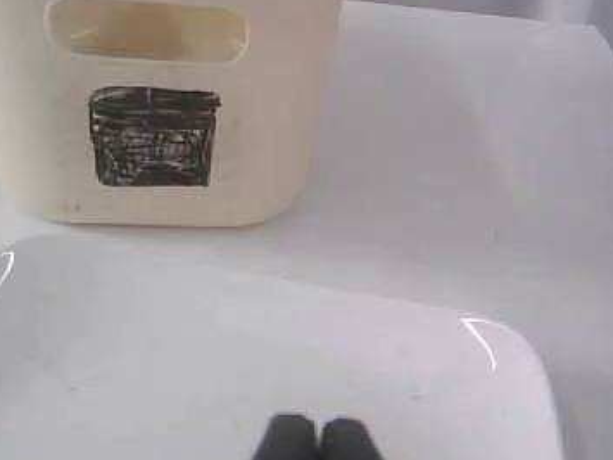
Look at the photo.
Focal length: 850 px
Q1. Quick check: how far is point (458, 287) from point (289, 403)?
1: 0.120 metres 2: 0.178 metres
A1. 1

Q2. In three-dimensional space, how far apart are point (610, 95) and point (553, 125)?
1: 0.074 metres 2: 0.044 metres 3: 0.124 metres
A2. 1

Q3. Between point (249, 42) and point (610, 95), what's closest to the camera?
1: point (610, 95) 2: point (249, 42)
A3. 2

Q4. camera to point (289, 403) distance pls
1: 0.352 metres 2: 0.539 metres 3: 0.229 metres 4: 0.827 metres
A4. 1

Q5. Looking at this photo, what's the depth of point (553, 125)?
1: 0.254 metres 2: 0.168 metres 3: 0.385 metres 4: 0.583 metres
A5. 4

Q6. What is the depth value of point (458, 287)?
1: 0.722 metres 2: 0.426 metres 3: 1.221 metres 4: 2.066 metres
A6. 2

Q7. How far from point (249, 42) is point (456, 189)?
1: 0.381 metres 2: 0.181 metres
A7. 2

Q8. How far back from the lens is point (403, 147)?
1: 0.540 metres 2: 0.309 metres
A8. 1

